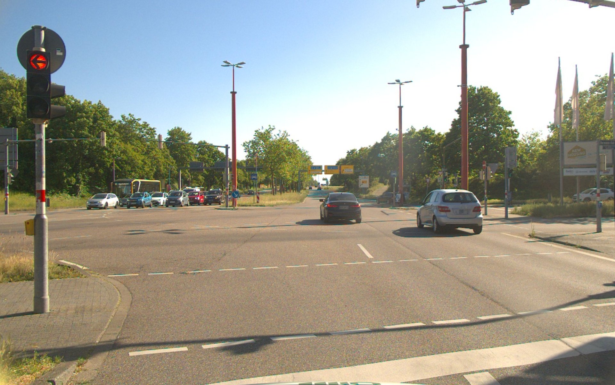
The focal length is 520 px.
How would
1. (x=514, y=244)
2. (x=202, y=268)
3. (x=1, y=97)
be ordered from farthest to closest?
(x=1, y=97) > (x=514, y=244) > (x=202, y=268)

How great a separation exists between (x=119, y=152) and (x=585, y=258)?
6538cm

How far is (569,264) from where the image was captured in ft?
37.7

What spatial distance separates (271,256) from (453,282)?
481 cm

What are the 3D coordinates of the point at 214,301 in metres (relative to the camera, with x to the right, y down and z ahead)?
(-1.43, 1.56, 7.54)

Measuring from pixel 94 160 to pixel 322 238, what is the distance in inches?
2746

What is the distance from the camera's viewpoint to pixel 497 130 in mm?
63832

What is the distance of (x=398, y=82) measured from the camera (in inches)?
2146

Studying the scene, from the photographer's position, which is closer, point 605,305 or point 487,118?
point 605,305

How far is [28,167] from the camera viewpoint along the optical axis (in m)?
60.4

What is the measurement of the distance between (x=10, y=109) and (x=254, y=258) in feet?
251

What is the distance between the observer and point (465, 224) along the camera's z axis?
61.3 ft

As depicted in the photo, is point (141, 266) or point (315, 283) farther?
point (141, 266)

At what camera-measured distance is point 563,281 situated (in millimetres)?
9210

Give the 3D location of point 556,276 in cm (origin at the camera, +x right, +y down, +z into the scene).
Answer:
(466, 158, 988)

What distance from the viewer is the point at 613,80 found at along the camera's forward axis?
113 feet

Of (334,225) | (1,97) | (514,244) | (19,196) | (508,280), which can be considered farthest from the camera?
(1,97)

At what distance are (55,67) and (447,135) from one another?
65279 mm

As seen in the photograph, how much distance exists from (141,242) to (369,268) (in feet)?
26.7

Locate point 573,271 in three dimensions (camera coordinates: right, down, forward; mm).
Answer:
(5264, 1578, 10422)

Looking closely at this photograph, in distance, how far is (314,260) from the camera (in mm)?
11728

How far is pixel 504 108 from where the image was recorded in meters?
65.7

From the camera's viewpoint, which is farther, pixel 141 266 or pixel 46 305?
pixel 141 266
